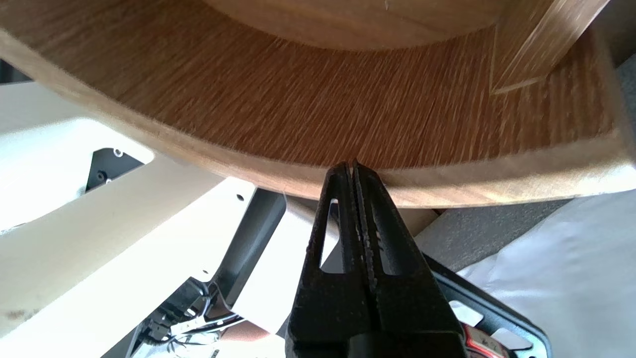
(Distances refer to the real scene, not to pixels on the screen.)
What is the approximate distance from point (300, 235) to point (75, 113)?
0.194 meters

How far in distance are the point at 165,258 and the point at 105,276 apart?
0.059m

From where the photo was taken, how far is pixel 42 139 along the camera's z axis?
21.2 cm

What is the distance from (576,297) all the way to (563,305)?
1.6 cm

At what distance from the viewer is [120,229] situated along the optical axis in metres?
0.168

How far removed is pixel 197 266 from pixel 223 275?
0.044m

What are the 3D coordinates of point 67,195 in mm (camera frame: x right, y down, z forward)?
(-247, 16, 311)

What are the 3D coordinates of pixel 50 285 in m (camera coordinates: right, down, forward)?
(-0.113, 0.045, 0.134)

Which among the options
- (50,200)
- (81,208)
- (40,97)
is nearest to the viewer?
(81,208)

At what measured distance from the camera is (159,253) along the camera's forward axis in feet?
0.662

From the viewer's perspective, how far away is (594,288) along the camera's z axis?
32.8 centimetres

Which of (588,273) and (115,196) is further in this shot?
(588,273)

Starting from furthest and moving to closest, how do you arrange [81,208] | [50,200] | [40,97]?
[50,200], [40,97], [81,208]

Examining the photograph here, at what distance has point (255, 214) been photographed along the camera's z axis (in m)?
0.295

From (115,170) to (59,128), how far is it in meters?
0.095

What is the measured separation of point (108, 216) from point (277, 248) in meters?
0.154

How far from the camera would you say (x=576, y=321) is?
0.325 meters

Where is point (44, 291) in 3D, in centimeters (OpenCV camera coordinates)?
(-11.4, 4.7, 13.1)

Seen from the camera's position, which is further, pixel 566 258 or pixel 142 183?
pixel 566 258

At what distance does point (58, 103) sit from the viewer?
0.222m

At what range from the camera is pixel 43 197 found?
27.8 cm

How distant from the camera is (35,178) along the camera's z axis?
0.810 feet

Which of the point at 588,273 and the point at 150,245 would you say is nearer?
the point at 150,245
